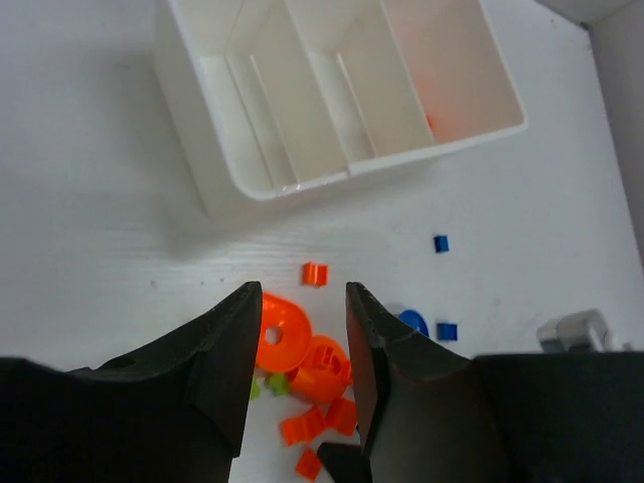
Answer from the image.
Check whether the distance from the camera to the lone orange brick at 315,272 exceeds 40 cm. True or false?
False

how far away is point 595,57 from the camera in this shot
Roughly 67.1 cm

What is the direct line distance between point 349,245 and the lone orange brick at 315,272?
Roughly 4.4 cm

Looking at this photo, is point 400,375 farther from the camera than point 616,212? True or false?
False

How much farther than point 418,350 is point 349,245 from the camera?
Roughly 24.3 cm

